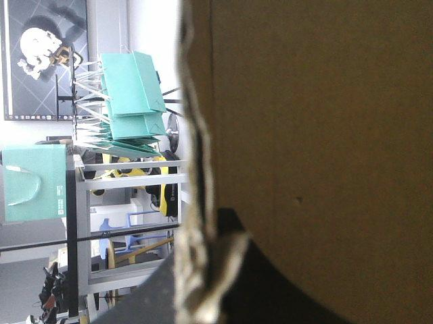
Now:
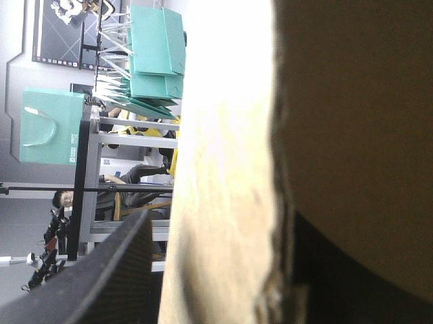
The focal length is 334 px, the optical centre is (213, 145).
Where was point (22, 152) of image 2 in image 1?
[8, 212]
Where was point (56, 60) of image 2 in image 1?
[29, 116]
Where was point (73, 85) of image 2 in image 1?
[49, 138]
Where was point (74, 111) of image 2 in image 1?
[57, 162]
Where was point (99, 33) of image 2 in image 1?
[73, 83]
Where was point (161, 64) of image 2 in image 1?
[138, 104]
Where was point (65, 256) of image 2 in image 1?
[66, 314]
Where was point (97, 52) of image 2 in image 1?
[74, 102]
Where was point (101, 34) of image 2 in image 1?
[75, 83]
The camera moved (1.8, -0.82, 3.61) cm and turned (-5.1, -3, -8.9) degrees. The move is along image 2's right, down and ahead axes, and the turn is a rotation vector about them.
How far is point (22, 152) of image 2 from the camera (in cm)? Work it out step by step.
In image 1: (8, 212)
Lens distortion: small
Without the rotation = (8, 212) rotated by (5.1, 3, 8.9) degrees = (28, 150)
Parallax in x = 28 - 22 = 6 px, too small to triangulate
Depth ≈ 197.3 cm
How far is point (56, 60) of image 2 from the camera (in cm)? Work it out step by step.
In image 1: (29, 116)
Lens distortion: small
Without the rotation = (29, 116) rotated by (5.1, 3, 8.9) degrees = (57, 60)
Parallax in x = 57 - 56 = 1 px, too small to triangulate
Depth ≈ 497.9 cm
